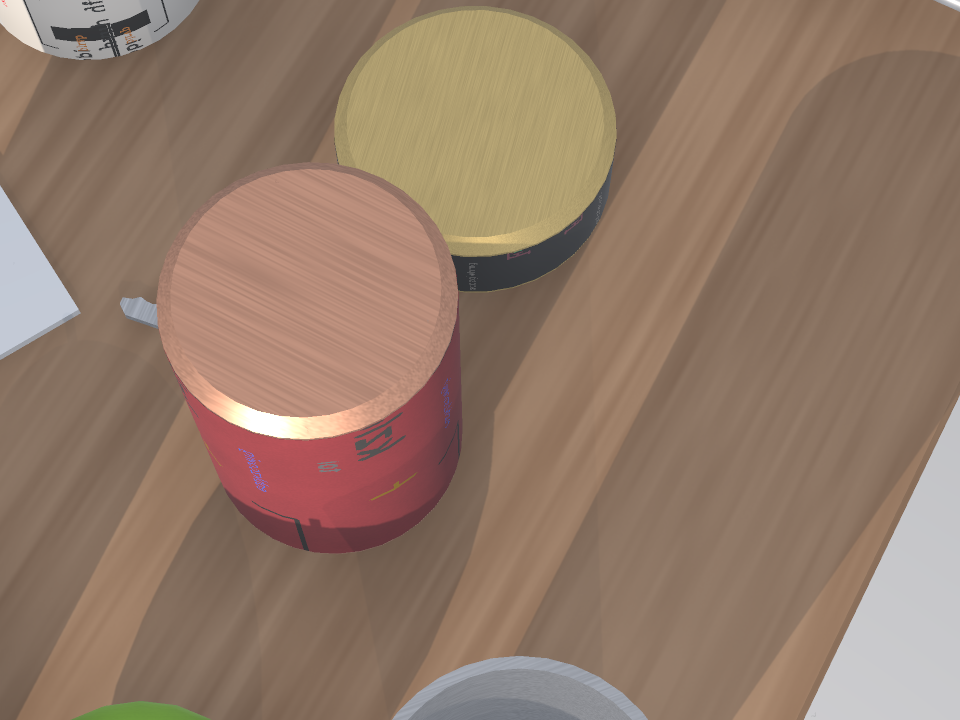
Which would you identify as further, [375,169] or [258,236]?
[375,169]

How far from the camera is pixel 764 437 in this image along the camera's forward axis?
551 millimetres

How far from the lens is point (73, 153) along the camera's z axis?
586 millimetres

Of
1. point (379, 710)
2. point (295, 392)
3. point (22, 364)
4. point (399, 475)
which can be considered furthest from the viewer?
point (22, 364)

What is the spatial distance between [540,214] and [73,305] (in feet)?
0.480

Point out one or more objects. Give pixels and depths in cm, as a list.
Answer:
- can [318,352]: 44.2 cm

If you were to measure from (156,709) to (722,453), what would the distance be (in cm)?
18.4

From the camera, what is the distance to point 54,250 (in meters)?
0.573

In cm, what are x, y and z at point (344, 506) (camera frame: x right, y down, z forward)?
(-3.6, 3.9, 49.1)

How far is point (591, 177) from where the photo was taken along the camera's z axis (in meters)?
0.544

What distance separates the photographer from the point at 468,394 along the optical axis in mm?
556

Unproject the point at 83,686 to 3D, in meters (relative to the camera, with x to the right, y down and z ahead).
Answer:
(-0.113, 0.093, 0.523)

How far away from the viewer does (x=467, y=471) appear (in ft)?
1.794

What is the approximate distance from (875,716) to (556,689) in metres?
1.020

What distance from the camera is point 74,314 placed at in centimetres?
56.4

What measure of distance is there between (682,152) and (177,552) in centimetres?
20.1

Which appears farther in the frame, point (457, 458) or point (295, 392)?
point (457, 458)

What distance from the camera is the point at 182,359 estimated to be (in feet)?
1.453
